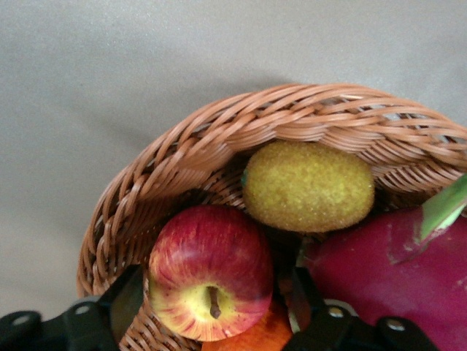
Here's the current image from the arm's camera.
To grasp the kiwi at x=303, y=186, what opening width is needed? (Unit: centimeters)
About 4.4 cm
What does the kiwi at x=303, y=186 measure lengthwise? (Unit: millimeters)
About 63 mm
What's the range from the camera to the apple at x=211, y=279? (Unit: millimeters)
About 133 mm
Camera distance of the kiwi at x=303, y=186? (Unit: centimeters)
About 12.5 cm
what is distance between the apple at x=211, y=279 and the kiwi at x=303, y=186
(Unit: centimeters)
About 6.1 cm
